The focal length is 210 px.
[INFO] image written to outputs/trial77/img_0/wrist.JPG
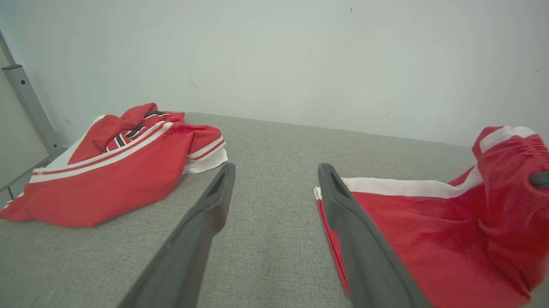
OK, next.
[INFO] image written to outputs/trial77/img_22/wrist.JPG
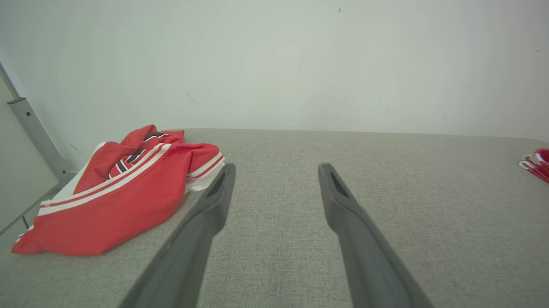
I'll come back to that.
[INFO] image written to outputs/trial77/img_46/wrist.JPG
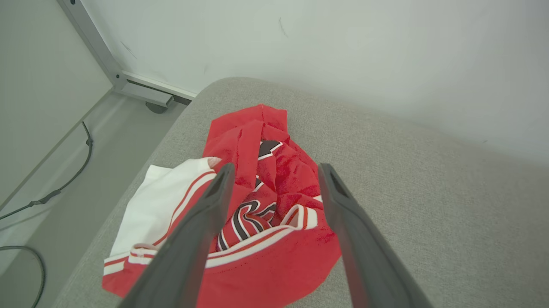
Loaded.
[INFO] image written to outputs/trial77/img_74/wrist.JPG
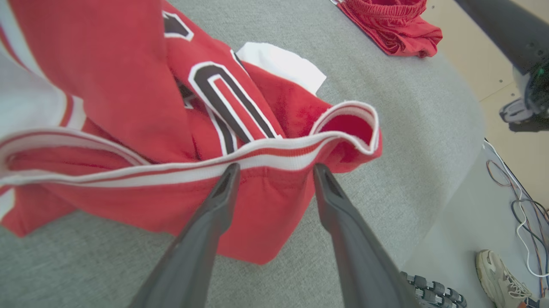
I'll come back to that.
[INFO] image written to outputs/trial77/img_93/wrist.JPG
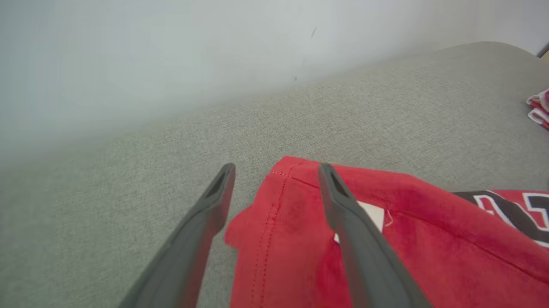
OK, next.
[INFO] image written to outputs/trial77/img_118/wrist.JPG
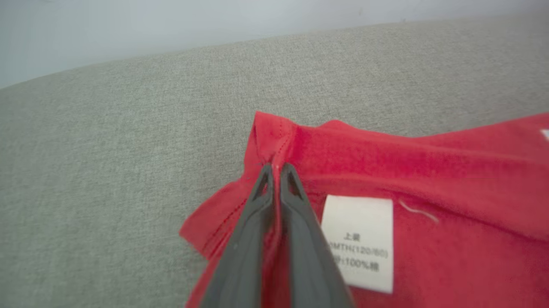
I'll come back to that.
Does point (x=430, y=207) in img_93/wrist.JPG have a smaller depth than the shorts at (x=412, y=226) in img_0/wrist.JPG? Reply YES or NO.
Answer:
YES
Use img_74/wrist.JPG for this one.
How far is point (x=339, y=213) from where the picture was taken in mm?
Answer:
around 75 mm
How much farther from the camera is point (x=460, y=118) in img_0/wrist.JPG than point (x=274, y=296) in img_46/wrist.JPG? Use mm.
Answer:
422 mm
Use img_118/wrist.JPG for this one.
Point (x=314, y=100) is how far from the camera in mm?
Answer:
around 127 mm
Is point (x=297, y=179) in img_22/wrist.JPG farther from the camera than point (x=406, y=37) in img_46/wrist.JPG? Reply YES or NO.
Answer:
NO
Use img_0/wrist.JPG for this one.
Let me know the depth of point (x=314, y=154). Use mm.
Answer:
around 339 mm
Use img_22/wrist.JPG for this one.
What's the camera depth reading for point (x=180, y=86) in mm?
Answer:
around 564 mm
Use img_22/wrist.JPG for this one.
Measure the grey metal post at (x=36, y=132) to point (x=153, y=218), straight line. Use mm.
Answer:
around 704 mm
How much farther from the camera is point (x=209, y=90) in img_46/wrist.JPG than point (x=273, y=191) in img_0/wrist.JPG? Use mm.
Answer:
96 mm
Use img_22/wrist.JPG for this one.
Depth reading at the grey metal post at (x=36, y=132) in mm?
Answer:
around 588 mm
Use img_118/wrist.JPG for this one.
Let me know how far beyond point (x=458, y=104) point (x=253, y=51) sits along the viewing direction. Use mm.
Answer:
around 40 mm
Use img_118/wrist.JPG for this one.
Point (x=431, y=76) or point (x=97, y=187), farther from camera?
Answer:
point (x=431, y=76)
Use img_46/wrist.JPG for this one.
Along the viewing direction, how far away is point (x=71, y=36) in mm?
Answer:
around 458 mm
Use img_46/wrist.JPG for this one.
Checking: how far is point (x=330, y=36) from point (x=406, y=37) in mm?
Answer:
around 130 mm
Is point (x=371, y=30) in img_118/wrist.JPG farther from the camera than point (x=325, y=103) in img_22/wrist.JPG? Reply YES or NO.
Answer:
NO
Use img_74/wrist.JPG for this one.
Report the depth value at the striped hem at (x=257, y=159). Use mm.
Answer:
around 101 mm
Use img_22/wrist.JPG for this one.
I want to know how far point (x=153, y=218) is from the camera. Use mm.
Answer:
around 226 mm
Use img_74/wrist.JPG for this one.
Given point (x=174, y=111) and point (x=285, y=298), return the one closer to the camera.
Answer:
point (x=174, y=111)
